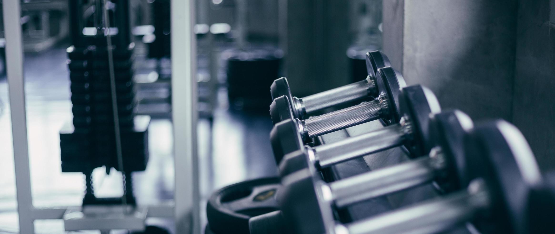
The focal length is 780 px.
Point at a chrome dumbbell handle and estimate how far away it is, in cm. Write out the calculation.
Position in the image: (382, 181)
Endpoints: (333, 195), (433, 168)
Apparent size = sqrt((433 - 333)^2 + (195 - 168)^2) = 104 px
True size: about 12.3 cm
Depth = focal length * true size / apparent size = 780 * 12.3 / 104 = 92.2 cm
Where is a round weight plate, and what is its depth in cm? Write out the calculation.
Position in the image: (452, 146)
Endpoints: (450, 110), (454, 190)
Apparent size = sqrt((454 - 450)^2 + (190 - 110)^2) = 80 px
True size: about 9.0 cm
Depth = focal length * true size / apparent size = 780 * 9.0 / 80 = 87.8 cm
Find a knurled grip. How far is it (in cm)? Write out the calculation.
Position in the image: (359, 146)
Endpoints: (318, 158), (402, 133)
Apparent size = sqrt((402 - 318)^2 + (158 - 133)^2) = 88 px
True size: about 12.0 cm
Depth = focal length * true size / apparent size = 780 * 12.0 / 88 = 106.4 cm
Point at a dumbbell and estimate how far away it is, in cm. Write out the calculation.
Position in the image: (409, 170)
Endpoints: (281, 173), (471, 126)
Apparent size = sqrt((471 - 281)^2 + (173 - 126)^2) = 196 px
True size: about 23.0 cm
Depth = focal length * true size / apparent size = 780 * 23.0 / 196 = 91.5 cm
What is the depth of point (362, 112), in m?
1.239
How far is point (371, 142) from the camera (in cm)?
106.2
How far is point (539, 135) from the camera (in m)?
1.568
